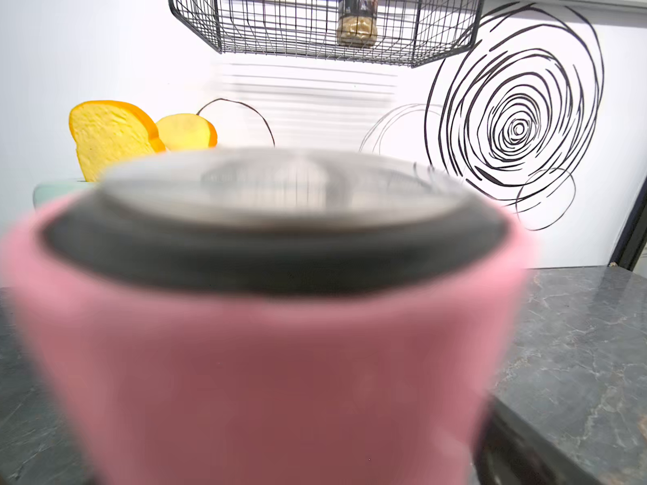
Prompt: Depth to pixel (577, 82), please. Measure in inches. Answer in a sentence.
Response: The distance from the camera to pixel (577, 82) is 17.2 inches.

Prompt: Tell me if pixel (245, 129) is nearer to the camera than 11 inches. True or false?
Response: False.

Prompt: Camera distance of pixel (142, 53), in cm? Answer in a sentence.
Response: Relative to the camera, pixel (142, 53) sits at a depth of 37.8 centimetres.

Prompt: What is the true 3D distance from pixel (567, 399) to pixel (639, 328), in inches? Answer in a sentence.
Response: Going straight from pixel (567, 399) to pixel (639, 328) covers 8.7 inches.

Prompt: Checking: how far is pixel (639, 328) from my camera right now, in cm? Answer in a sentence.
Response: The camera sees pixel (639, 328) at a depth of 35.4 centimetres.

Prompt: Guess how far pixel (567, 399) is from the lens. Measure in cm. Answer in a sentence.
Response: The distance from the camera to pixel (567, 399) is 25.8 centimetres.

